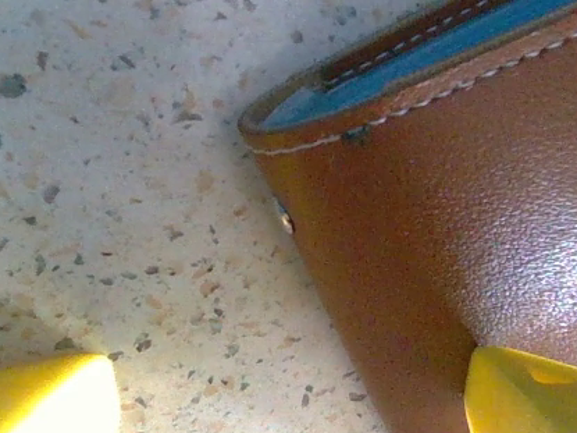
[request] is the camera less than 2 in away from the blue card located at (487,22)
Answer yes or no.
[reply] no
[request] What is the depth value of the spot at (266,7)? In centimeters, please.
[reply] 7.9 cm
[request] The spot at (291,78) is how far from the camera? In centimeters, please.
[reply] 8.4 cm
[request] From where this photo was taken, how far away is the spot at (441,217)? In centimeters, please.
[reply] 8.0 cm
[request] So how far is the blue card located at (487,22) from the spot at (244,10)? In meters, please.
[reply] 0.037 m
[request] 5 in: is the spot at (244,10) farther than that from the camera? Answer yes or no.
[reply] no
